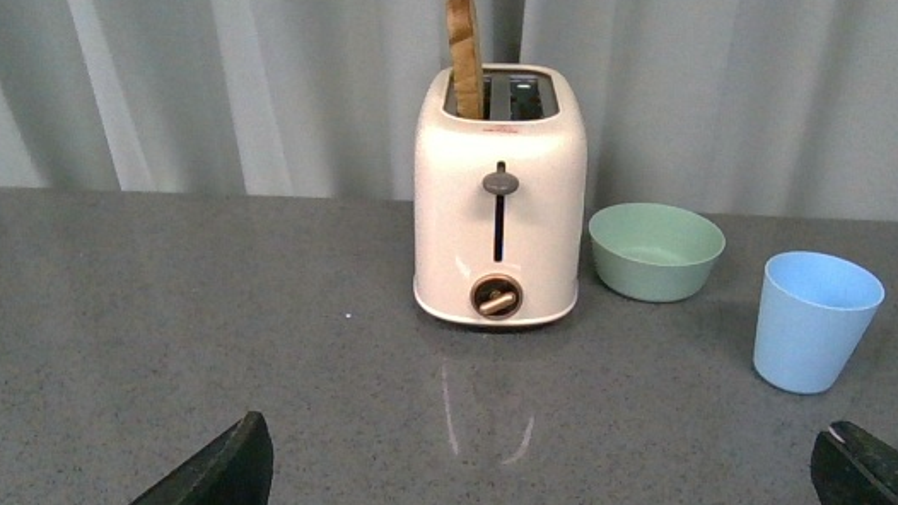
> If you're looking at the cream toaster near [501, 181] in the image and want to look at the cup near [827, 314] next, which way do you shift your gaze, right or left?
right
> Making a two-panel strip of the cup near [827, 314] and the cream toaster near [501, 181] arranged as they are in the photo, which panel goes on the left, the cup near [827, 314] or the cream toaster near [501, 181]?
the cream toaster
